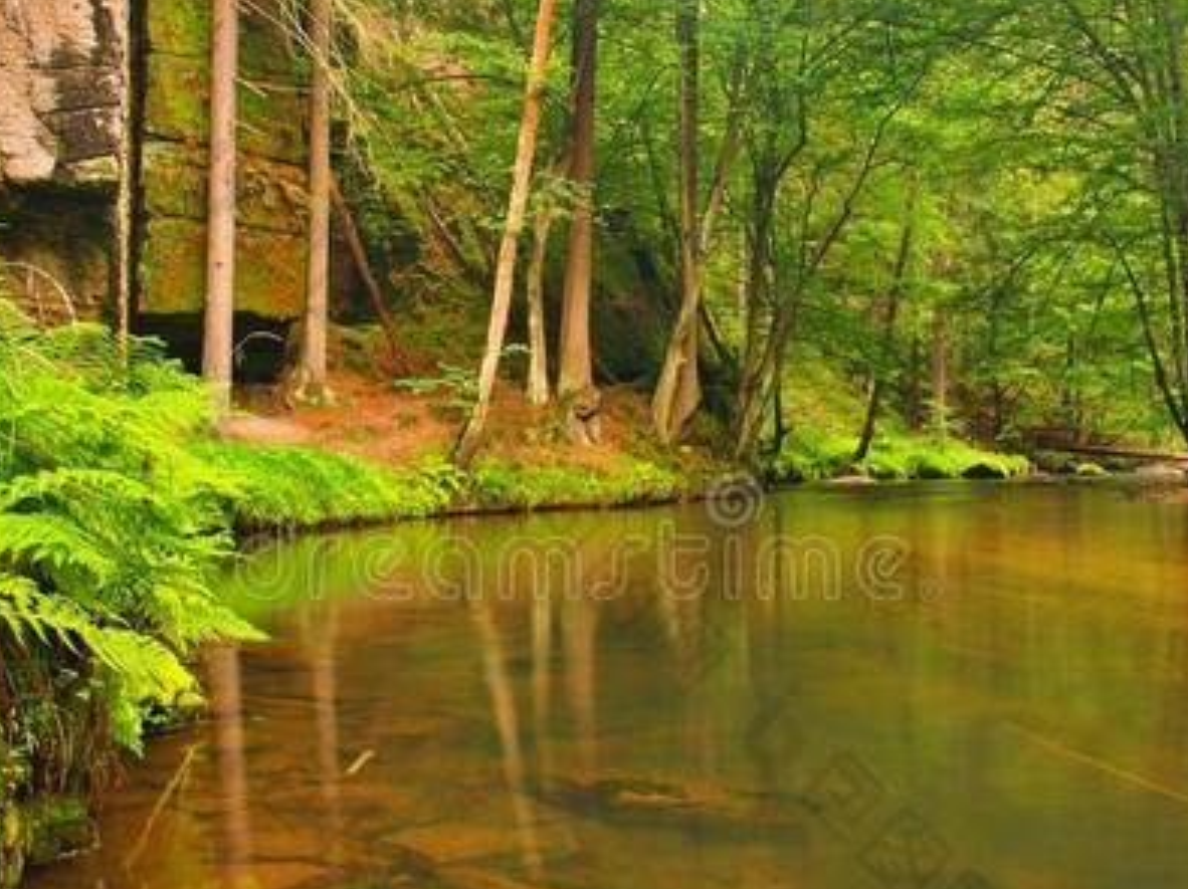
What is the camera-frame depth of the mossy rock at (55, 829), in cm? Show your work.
Edge pixels: (25, 829), (97, 829)
Real size parallel to the image plane ≈ 22.4 cm
Size in pixels = 97 − 25 = 72 px
Focal length ≈ 1290 px
Depth = focal length × real size / size in pixels = 1290 × 22.4 / 72 = 401.3 cm
